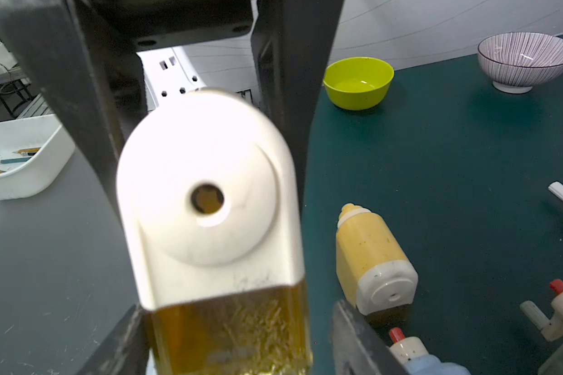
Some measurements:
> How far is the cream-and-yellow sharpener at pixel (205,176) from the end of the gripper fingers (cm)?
5.0
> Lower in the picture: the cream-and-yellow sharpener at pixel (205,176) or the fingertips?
the fingertips
